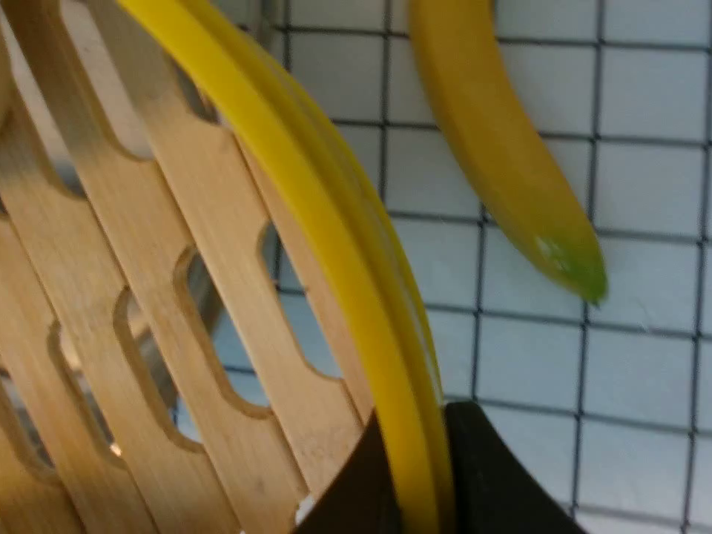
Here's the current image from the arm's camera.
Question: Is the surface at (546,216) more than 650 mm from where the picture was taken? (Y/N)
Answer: N.

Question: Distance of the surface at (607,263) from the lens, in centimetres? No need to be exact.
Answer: ~29 cm.

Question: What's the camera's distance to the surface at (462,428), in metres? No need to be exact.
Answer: ~0.10 m.

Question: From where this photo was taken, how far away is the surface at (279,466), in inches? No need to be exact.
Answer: ~5 in.

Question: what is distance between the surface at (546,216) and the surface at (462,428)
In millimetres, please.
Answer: ~178 mm.

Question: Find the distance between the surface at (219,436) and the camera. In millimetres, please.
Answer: ~133 mm.

